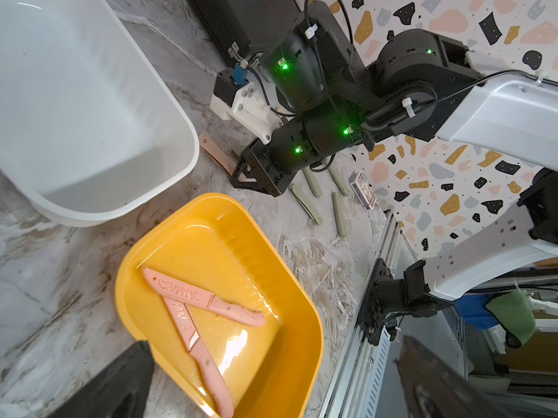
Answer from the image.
(1) For the white tub seen at [41, 75], the stationary target, which direction must the yellow tray seen at [209, 246] be moved horizontally in the image?
Solution: Left.
(2) Would the fingertips undershoot the yellow tray seen at [209, 246] if the gripper advanced 9 centimeters?
Solution: Yes.
(3) On screen, relative to the yellow tray seen at [209, 246], is the white tub seen at [41, 75] up or down?
Solution: Up.
